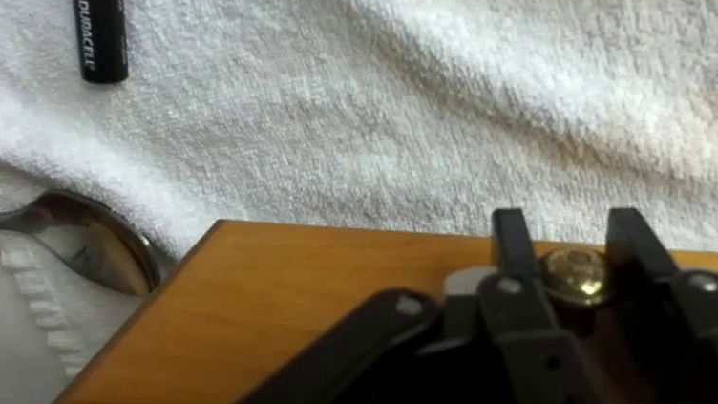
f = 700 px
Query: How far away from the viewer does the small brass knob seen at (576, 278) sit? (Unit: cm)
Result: 14.2 cm
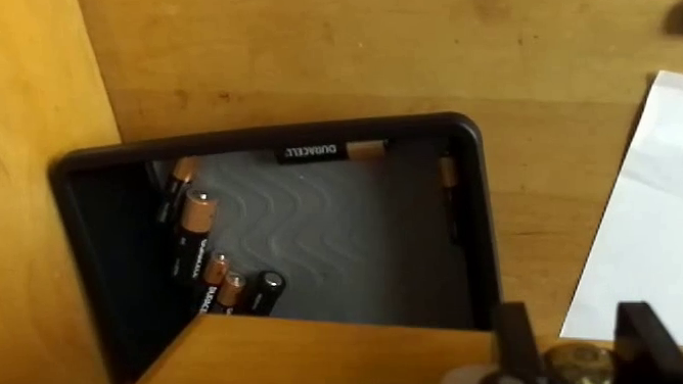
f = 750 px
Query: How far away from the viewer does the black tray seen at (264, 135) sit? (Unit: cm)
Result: 28.8 cm
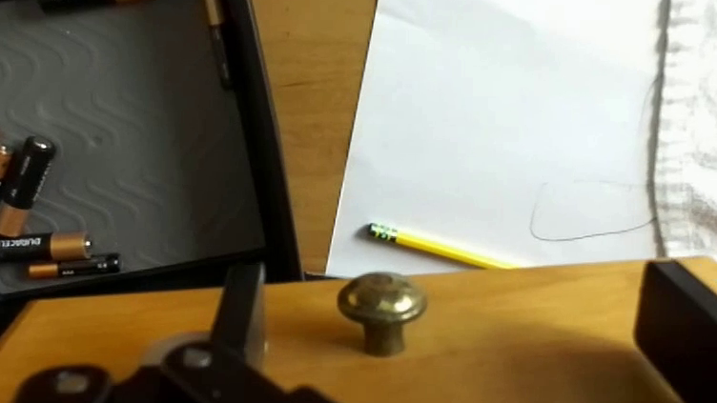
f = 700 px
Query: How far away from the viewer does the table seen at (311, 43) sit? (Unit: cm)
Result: 32.7 cm
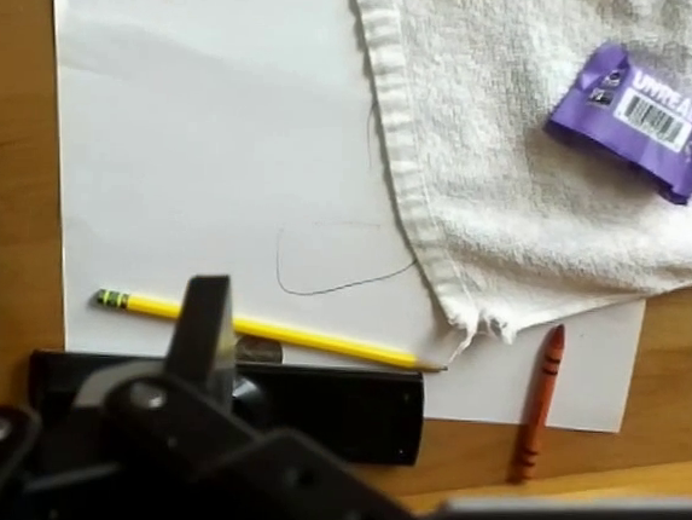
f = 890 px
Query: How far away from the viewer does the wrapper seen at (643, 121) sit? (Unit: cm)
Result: 37.8 cm
